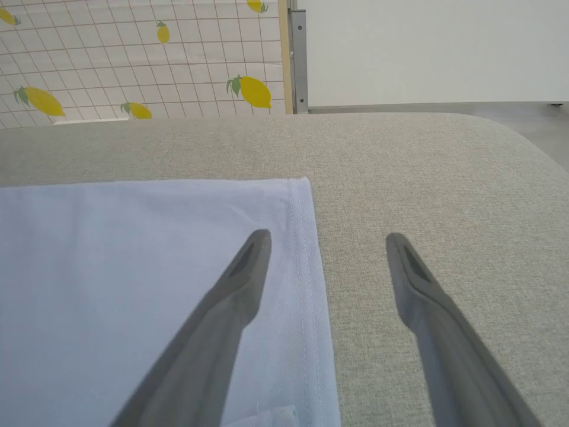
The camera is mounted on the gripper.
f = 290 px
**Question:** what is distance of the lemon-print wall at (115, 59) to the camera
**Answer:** 77.4cm.

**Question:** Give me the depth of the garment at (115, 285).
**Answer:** 19.5cm.

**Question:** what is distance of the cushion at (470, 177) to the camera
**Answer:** 25.4cm.

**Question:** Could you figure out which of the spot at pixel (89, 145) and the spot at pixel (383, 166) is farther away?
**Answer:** The spot at pixel (89, 145).

